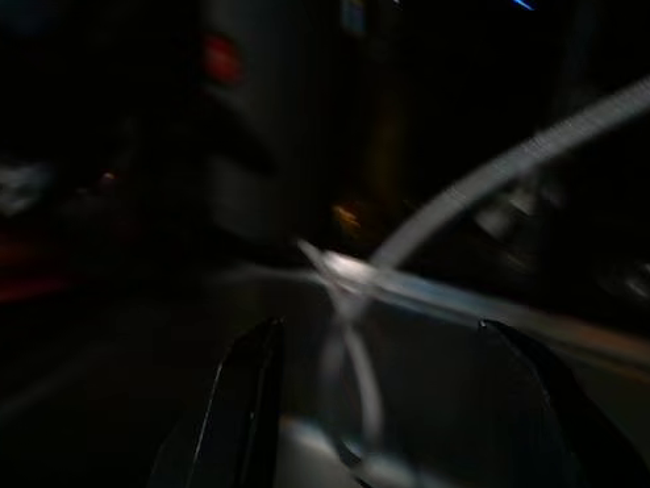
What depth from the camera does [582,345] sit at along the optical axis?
414 mm

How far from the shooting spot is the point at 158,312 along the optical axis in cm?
43.6

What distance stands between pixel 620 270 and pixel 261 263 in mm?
322

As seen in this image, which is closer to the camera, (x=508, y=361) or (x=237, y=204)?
(x=508, y=361)

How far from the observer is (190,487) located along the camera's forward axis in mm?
66

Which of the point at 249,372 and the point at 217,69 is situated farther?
the point at 217,69

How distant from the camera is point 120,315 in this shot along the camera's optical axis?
1.348 feet

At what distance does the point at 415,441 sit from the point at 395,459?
0.029m

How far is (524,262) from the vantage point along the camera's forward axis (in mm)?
469

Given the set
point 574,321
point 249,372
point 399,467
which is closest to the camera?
point 249,372

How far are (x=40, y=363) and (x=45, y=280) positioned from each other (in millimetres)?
59

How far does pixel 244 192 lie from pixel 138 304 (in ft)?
0.437

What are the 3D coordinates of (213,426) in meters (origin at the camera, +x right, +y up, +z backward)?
(-0.016, -0.026, -0.075)

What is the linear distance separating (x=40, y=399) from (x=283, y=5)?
32.9 cm

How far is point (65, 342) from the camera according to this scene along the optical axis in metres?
0.373

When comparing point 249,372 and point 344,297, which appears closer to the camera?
point 249,372

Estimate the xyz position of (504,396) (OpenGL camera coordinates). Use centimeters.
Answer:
(3.3, -2.8, -9.5)

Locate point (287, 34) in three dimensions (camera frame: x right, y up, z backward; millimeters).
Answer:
(-29, 164, -421)

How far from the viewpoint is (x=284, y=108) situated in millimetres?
447

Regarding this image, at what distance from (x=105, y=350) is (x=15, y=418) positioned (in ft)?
0.244

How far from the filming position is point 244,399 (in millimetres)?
80

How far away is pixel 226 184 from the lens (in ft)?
1.606

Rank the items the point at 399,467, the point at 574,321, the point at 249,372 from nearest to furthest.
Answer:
the point at 249,372
the point at 574,321
the point at 399,467
